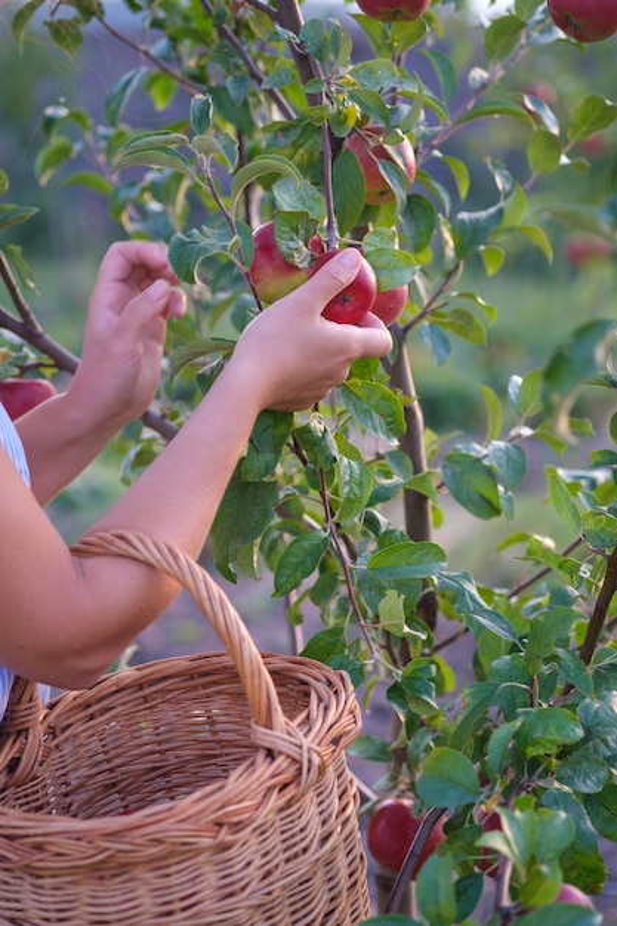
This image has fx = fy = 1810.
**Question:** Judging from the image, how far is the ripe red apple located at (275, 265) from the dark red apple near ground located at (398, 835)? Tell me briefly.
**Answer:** Roughly 0.58 m in a straight line.

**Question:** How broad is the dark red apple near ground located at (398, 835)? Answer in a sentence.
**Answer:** I'd put it at 0.07 m.

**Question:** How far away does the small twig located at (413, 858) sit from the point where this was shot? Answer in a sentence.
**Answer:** That's 1.50 m.

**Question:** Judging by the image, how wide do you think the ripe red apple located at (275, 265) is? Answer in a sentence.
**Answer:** It measures about 0.06 m.

